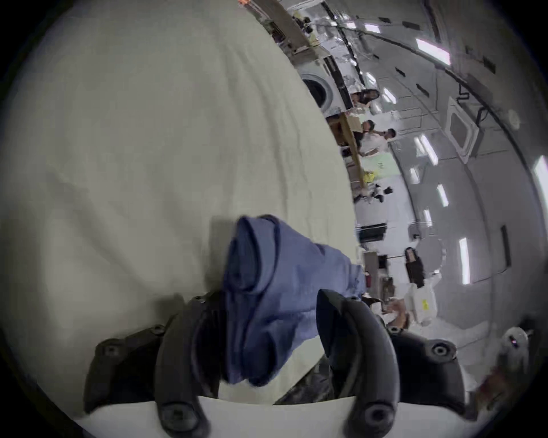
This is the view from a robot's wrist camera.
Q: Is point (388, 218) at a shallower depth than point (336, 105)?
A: No
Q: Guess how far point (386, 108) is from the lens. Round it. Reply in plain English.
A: I'd estimate 4.2 m.
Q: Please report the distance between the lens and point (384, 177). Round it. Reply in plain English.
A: Point (384, 177) sits about 4.3 m away.
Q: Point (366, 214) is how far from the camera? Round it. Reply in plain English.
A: Looks like 4.9 m.
